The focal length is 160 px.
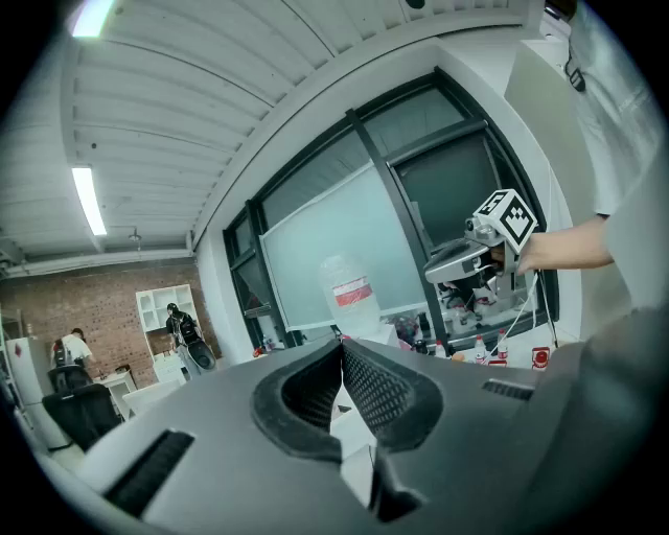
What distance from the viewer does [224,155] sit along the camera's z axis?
1.337 meters

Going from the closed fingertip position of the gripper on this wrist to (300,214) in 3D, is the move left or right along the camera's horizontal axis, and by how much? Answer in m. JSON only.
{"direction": "left", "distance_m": 0.398}

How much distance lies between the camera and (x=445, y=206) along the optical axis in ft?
3.402

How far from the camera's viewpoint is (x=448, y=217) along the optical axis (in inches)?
41.10

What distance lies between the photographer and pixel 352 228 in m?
1.357

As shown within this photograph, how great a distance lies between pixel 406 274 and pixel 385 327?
51.3 centimetres

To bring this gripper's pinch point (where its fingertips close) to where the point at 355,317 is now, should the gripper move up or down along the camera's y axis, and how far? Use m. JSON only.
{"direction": "down", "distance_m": 0.200}

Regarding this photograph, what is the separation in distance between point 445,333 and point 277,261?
1.844m

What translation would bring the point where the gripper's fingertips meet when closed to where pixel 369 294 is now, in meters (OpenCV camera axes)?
(0.155, 0.092, 0.667)

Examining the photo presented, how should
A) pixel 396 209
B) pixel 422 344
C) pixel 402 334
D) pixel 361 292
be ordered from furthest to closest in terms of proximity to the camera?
pixel 402 334 > pixel 396 209 > pixel 422 344 > pixel 361 292

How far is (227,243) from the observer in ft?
7.822

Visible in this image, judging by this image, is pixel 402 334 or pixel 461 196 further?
pixel 402 334

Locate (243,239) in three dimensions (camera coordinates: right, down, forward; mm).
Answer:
(-1547, -422, 2354)

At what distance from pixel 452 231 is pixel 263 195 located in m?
2.175

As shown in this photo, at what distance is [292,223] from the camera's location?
1.682 m

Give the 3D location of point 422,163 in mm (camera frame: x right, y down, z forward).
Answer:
(671, -800, 1020)

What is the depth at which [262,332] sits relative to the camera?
230.4cm

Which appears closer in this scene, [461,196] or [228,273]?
[461,196]

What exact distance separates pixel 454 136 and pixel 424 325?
5.183ft

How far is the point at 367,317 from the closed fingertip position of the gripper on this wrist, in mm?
681

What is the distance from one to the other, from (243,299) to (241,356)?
2.981 ft

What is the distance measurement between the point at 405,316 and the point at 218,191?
2.693 m

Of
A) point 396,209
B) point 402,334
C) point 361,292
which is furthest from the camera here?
point 402,334

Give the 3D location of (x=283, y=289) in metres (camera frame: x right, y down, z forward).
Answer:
(-0.648, 0.300, 1.848)

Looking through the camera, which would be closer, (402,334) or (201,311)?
(402,334)

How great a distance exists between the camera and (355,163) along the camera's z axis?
1.358 m

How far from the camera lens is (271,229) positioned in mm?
1846
